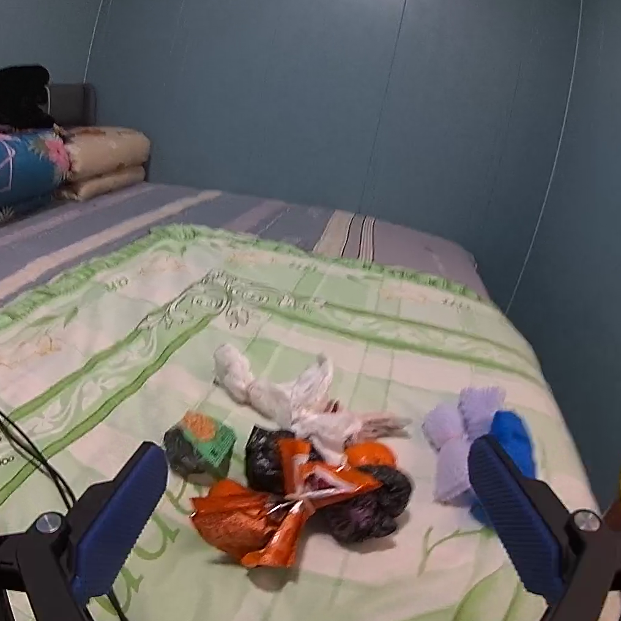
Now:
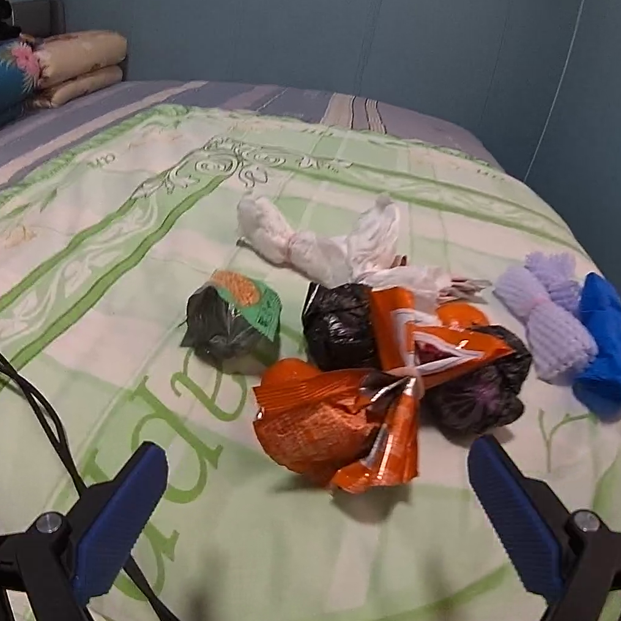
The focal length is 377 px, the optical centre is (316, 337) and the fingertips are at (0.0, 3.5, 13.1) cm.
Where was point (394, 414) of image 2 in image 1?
[282, 523]
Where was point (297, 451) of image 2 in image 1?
[219, 538]
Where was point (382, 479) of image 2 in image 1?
[268, 562]
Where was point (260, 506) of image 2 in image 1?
[198, 570]
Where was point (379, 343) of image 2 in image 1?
[284, 475]
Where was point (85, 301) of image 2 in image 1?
[97, 415]
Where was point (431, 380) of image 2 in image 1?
[318, 502]
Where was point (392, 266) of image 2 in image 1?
[324, 411]
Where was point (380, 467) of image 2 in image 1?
[268, 555]
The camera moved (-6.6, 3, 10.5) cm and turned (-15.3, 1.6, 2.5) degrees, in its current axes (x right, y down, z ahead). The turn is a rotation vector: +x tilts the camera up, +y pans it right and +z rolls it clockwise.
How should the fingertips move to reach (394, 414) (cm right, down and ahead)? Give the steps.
In image 1: (282, 523)
Lens distortion: significant, but it mostly cancels in the depth
Corrected for the turn = (282, 523) rotated by (15.3, -1.6, -2.5) degrees = (280, 412)
Shift in x = 280 - 394 = -114 px
Pixels from centre = 280 - 316 = -36 px
Depth = (focal length * move right - pixels from centre * move ahead) / shift = (377 * (-6.6) - (-36) * 10.5) / (-114) = (-2488.2 - (-378)) / (-114) = -2110.2 / (-114) = 18.5 cm
Right of the camera = (x - centre x) * depth / focal length = (394 - 316) * 18.5 / 377 = 3.8 cm
Down from the camera = (y - centre y) * depth / focal length = (414 - 337) * 18.5 / 377 = 3.8 cm
Offset = (right, down, depth) - fingertips = (3.8, 3.8, 18.5) - (0.0, 3.5, 13.1) = (3.8, 0.3, 5.4) cm
If I closed now, would that point be between the fingertips? no
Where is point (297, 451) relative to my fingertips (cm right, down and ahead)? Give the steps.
In image 1: (219, 538)
Lens distortion: too large to triangulate
Depth by eye ~ 17.3 cm
Right of the camera ~ -0.9 cm
Down from the camera ~ 5.4 cm
Offset = (right, down, depth) - fingertips = (-0.9, 5.4, 17.3) - (0.0, 3.5, 13.1) = (-0.9, 1.9, 4.2) cm
If I closed now, would that point be between the fingertips? no
